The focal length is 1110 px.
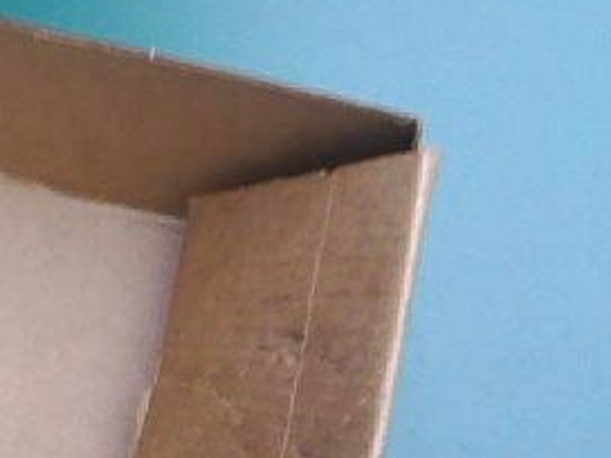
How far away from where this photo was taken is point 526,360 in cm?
36.7

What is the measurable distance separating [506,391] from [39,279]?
15.2 cm

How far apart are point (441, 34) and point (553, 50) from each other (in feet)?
0.122

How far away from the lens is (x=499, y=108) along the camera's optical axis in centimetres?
38.9

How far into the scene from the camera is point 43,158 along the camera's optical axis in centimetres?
32.5

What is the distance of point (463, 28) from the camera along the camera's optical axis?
15.60 inches

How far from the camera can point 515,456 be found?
0.358 metres

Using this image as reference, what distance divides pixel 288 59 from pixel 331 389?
171mm

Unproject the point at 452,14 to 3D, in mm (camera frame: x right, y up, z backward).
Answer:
(49, 73, -397)

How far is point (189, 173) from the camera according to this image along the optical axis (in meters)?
0.313

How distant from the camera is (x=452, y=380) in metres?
0.364

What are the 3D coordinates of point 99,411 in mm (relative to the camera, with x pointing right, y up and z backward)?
(-62, -56, -331)

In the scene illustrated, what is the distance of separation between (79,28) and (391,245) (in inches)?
7.36

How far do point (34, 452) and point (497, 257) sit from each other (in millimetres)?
162

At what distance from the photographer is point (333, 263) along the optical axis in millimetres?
263

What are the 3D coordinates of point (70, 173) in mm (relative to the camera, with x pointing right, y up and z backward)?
(-71, 17, -333)

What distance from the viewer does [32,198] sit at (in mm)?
346

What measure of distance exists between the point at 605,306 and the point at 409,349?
0.206ft
